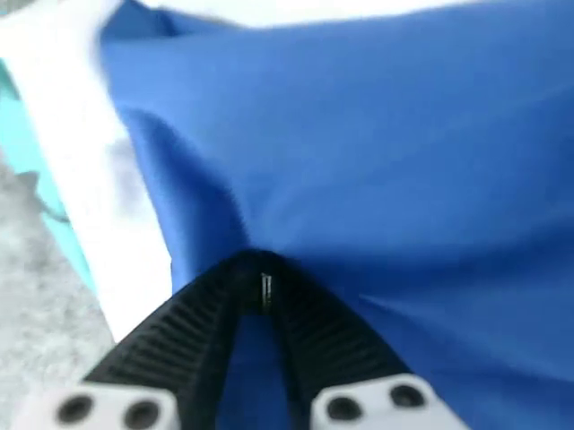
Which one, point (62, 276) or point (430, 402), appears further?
point (62, 276)

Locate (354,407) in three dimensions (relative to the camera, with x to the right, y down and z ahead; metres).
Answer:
(0.014, 0.037, 0.076)

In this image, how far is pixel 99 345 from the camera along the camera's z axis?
0.635 ft

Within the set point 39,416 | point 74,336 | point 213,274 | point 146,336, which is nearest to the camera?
point 39,416

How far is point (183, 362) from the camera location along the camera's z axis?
8.5 cm

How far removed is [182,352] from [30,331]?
0.467ft

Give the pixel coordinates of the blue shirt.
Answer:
[377,179]

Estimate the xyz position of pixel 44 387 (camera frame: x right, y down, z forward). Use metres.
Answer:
(-0.125, 0.094, 0.215)

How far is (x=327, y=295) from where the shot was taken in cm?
10.9

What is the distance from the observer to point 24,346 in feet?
0.646

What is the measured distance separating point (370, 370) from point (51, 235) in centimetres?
13.1

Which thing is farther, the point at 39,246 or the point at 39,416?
the point at 39,246

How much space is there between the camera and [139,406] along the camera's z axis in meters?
0.073

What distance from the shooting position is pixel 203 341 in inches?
3.60

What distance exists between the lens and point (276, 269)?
122 millimetres

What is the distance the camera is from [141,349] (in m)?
0.088

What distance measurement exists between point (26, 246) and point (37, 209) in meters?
0.021

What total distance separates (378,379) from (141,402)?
1.77 inches
